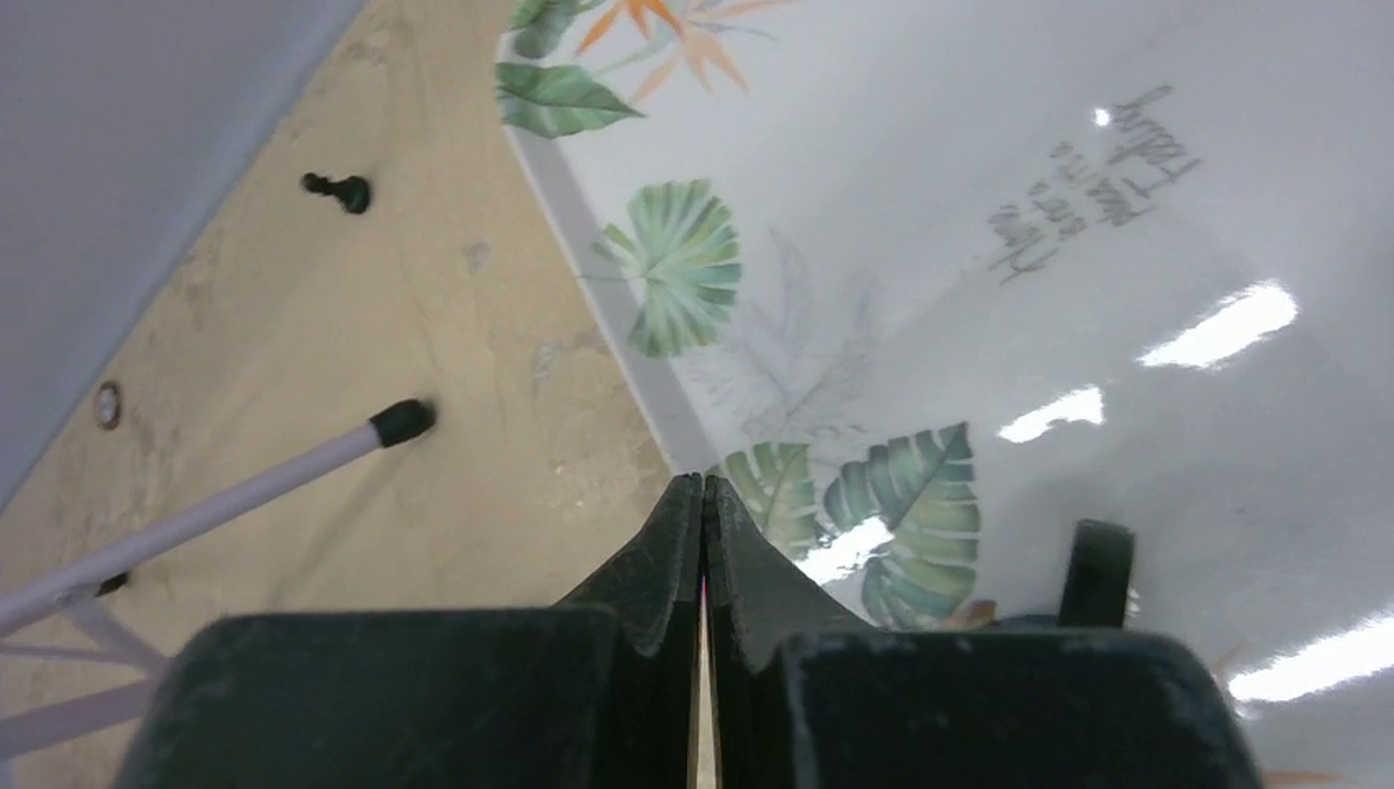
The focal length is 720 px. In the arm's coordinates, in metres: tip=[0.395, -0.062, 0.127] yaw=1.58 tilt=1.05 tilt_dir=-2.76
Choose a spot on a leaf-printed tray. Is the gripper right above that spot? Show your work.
Leaf-printed tray: pixel (975, 237)
Going straight down, the gripper lands at: (873, 517)
Offset right in the image: about 0.039 m
Offset up in the image: about 0.086 m
Image right, in the arm's axes = (cos(yaw), sin(yaw)) = (cos(1.58), sin(1.58)) = (-0.009, 1.000)
Image up, in the arm's axes = (-sin(yaw), cos(yaw)) = (-1.000, -0.009)
Move = offset right * image right + offset up * image up = 0.039 * (-0.009, 1.000) + 0.086 * (-1.000, -0.009) = (-0.086, 0.038) m
Goal = tip + move = (0.395, -0.062) + (-0.086, 0.038) = (0.309, -0.024) m
Distance to move = sqrt((-0.086)^2 + 0.038^2) = 0.094 m
Lined up (within 0.02 m)? 0.094 >= 0.02, so no
